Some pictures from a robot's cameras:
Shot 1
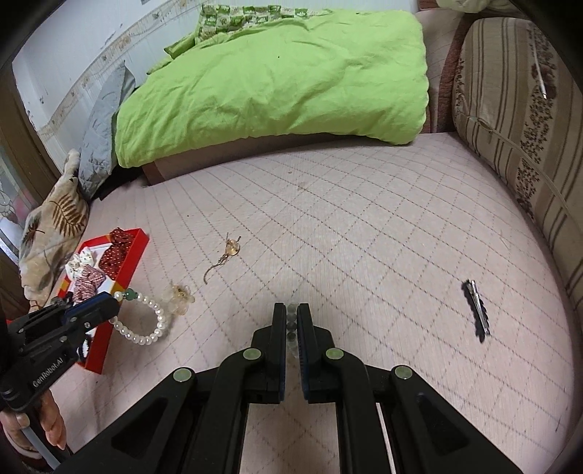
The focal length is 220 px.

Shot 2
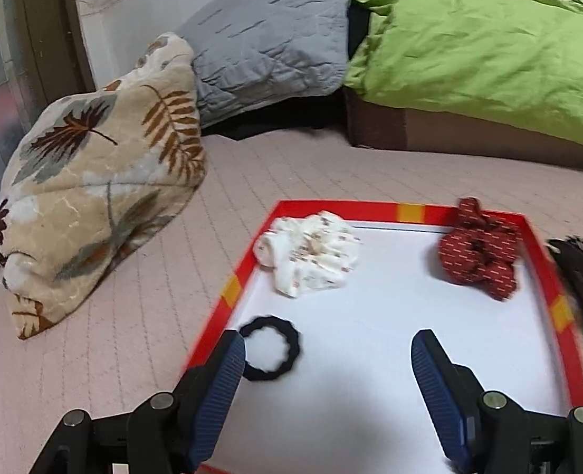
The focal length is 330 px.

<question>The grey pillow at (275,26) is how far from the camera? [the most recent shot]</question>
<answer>0.45 m</answer>
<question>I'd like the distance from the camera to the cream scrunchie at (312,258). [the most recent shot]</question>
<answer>0.26 m</answer>
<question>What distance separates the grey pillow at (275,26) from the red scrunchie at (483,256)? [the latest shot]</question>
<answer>0.46 m</answer>
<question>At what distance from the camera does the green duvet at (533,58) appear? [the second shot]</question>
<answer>0.30 m</answer>
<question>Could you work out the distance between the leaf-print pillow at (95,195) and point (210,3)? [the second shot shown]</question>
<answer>0.58 m</answer>
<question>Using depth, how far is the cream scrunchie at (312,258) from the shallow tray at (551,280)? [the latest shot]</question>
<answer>0.20 m</answer>
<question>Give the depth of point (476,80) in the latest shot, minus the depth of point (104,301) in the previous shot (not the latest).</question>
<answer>0.21 m</answer>
